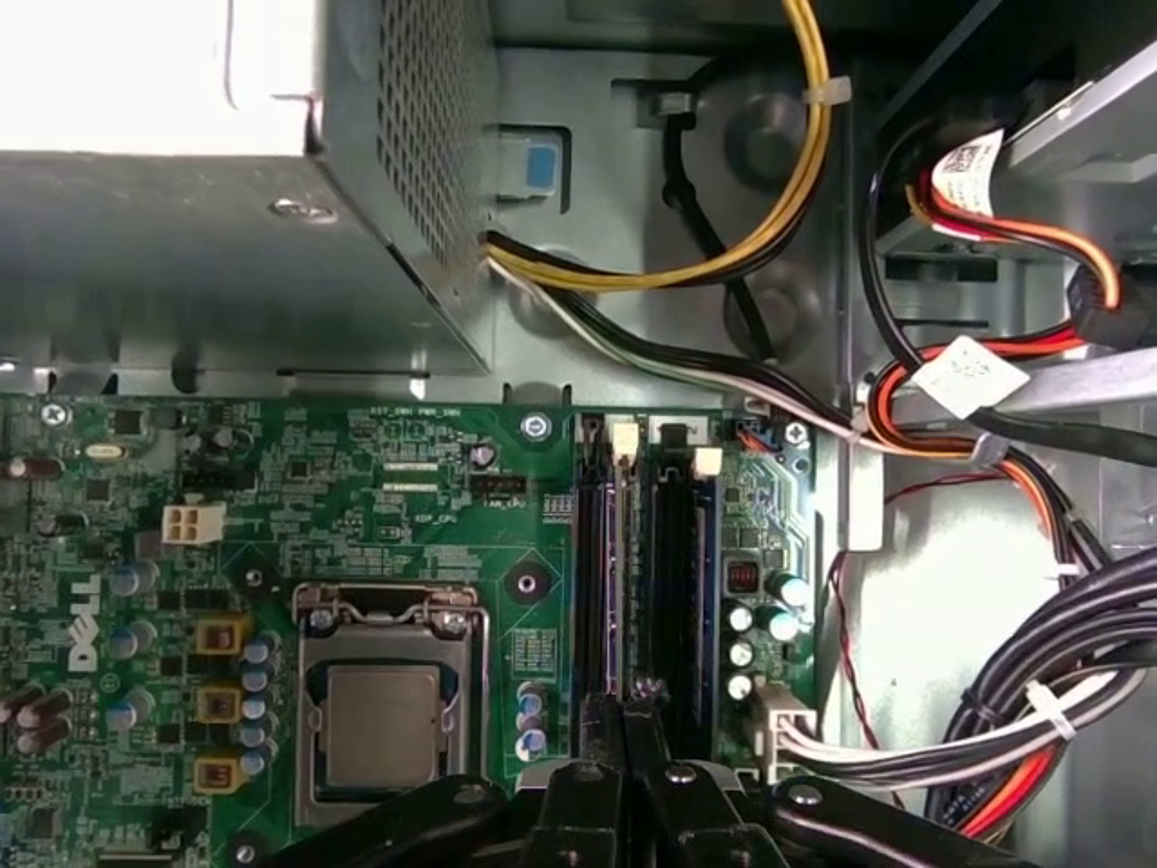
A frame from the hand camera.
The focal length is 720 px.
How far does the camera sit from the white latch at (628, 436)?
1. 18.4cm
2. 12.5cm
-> 1.
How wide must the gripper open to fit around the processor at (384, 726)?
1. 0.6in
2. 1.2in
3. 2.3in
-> 2.
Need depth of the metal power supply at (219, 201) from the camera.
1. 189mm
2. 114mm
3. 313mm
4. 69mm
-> 4.
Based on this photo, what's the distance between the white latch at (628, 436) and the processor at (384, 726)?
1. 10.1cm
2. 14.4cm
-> 1.
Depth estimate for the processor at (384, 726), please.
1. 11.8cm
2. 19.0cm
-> 2.
